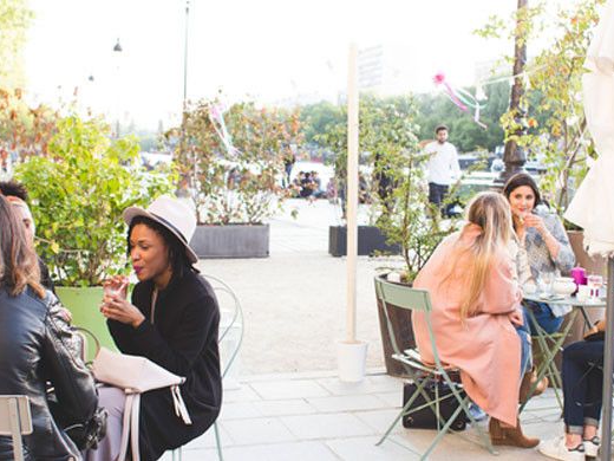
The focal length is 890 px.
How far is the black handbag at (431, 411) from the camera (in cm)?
495.3
